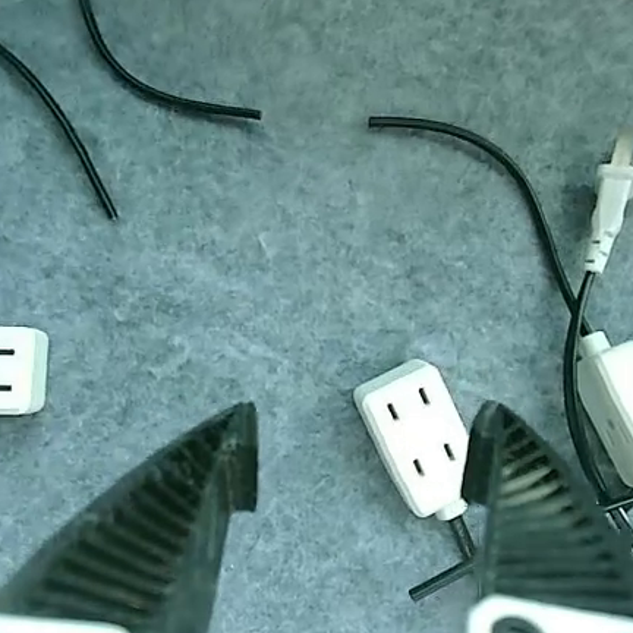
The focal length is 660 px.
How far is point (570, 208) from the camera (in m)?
0.267
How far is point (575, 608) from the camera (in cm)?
8.0
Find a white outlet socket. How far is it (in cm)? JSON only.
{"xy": [415, 437], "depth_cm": 23.6}
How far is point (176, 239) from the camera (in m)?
0.254
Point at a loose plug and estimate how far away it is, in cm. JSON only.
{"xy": [616, 191], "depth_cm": 24.7}
